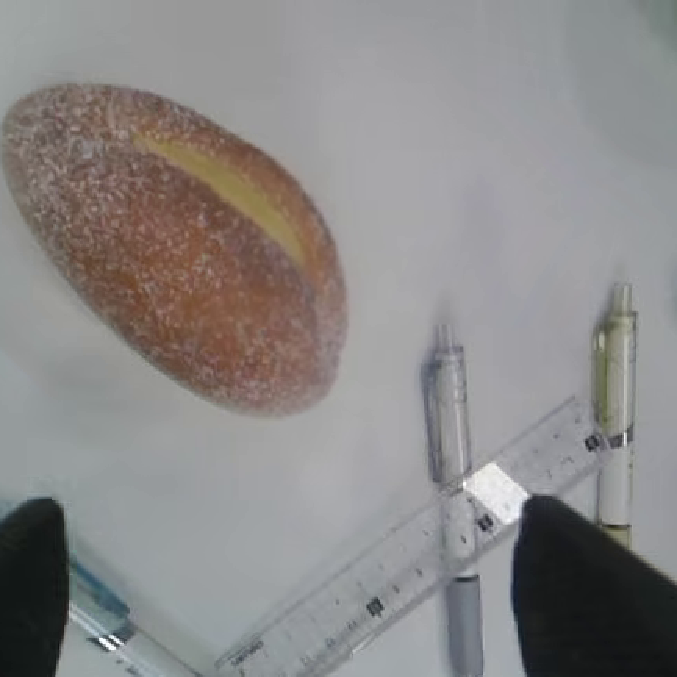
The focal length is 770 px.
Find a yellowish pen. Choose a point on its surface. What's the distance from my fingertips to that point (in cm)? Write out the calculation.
Where the fingertips would meet: pixel (291, 552), depth ≈ 12.0 cm
Yellowish pen: pixel (615, 407), depth ≈ 29.6 cm
Ahead = object depth - fingertip depth = 29.6 - 12.0 = 17.6 cm
Right of the fingertips ≈ 12.7 cm
Down from the fingertips ≈ -1.0 cm
Distance = √(ahead² + right² + down²) = √(17.6² + 12.7² + (-1.0)²) = 21.7 cm
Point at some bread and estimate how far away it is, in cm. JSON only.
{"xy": [174, 250], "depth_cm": 18.0}
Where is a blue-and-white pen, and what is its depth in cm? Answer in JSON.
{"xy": [146, 663], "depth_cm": 24.0}
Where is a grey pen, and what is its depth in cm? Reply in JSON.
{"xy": [454, 516], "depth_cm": 27.7}
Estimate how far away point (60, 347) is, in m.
0.232
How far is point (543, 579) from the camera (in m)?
0.107
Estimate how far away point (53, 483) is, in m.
0.235
